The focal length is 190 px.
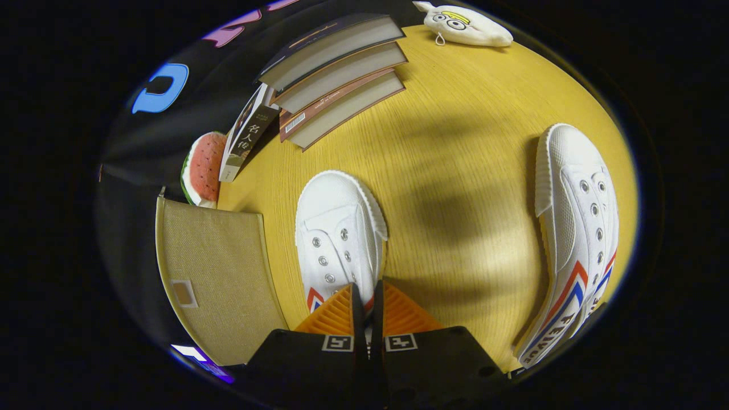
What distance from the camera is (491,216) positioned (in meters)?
0.131

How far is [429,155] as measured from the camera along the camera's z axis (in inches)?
6.38

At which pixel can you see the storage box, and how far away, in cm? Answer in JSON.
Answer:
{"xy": [219, 273], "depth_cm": 16.7}

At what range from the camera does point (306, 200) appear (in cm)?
17.2

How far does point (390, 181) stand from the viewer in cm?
17.7

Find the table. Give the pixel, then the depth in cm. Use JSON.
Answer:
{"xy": [455, 143], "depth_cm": 15.1}

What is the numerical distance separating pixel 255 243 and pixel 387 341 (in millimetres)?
255

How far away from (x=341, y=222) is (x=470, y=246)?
109mm

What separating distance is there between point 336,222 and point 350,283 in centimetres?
5.8

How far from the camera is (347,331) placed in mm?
79

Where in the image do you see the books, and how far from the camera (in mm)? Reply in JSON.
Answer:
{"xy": [335, 74], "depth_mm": 149}

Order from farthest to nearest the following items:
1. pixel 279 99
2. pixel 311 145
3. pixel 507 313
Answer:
pixel 311 145, pixel 279 99, pixel 507 313

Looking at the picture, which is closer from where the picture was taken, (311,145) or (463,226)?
(463,226)

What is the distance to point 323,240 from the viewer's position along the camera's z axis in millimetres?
155

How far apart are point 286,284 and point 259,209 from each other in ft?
0.498

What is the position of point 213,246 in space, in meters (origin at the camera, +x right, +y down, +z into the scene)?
(-0.200, 0.051, 0.173)

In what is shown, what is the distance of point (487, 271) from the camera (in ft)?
0.414

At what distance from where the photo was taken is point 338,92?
0.173 metres

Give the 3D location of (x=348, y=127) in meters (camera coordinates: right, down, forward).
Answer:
(-0.027, -0.123, 0.212)

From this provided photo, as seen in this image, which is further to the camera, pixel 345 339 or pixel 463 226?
pixel 463 226
